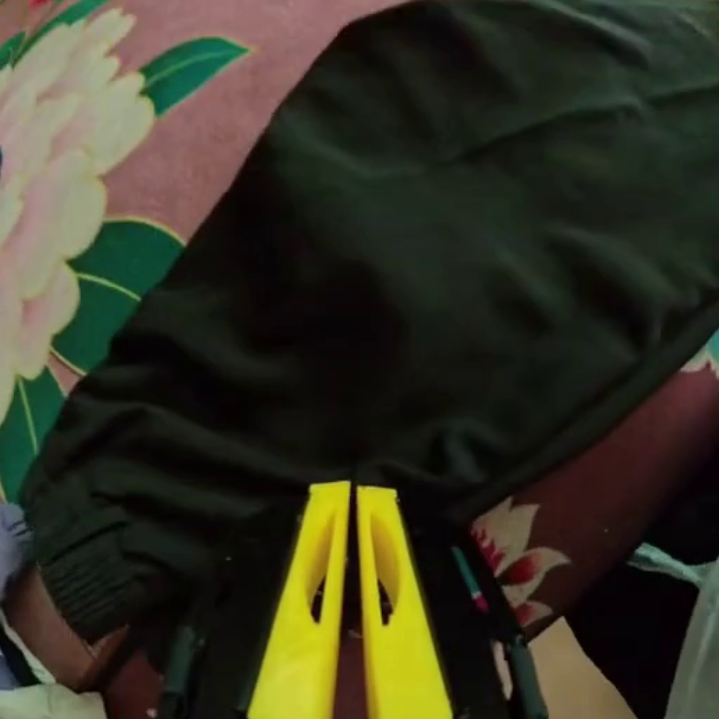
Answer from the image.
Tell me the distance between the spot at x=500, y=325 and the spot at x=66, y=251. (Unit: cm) They're about 29.5 centimetres apart.
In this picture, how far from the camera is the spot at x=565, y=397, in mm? Its depth is about 167 millimetres.
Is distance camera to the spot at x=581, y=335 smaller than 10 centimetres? No
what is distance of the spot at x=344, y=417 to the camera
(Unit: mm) 178 millimetres.
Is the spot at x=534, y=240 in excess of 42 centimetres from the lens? No
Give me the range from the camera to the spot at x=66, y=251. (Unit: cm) Depth: 25.0 centimetres.
